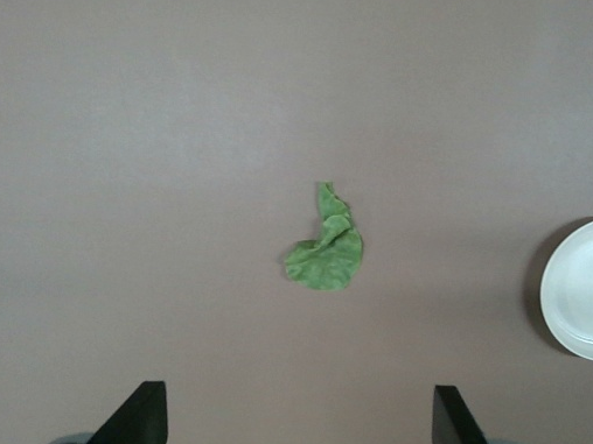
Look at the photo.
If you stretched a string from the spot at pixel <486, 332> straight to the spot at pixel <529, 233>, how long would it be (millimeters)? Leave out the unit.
149

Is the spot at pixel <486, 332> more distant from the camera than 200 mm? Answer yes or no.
yes

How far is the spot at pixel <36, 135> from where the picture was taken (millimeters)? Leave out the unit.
642

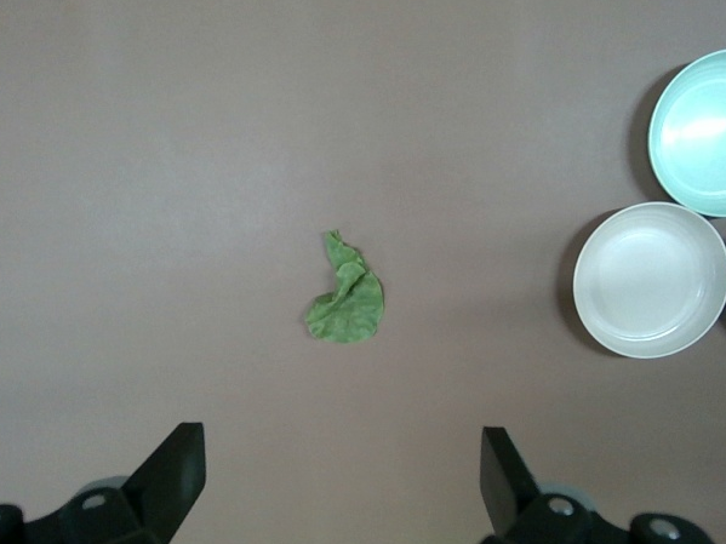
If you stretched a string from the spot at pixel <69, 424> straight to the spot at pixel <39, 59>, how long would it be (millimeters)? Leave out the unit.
477

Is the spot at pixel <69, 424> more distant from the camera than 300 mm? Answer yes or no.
yes

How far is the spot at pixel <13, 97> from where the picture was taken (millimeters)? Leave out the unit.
595

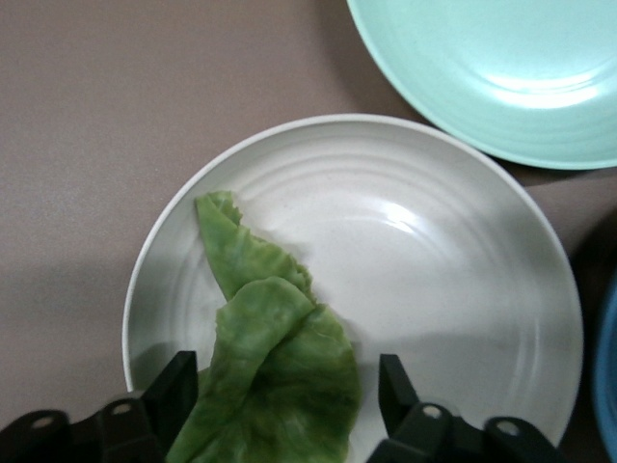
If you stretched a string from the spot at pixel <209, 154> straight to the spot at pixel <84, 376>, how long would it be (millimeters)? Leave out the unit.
132

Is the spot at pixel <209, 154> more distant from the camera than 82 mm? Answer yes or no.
yes

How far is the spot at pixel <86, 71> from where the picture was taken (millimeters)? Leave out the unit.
183

